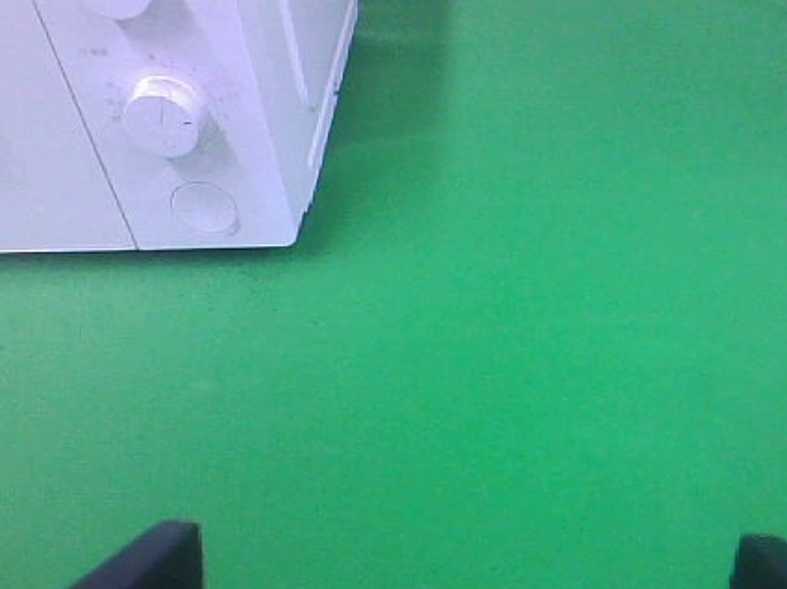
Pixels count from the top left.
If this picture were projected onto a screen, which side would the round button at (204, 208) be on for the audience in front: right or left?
left
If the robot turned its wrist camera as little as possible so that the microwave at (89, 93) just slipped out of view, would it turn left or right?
right
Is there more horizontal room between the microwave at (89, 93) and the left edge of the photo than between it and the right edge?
no
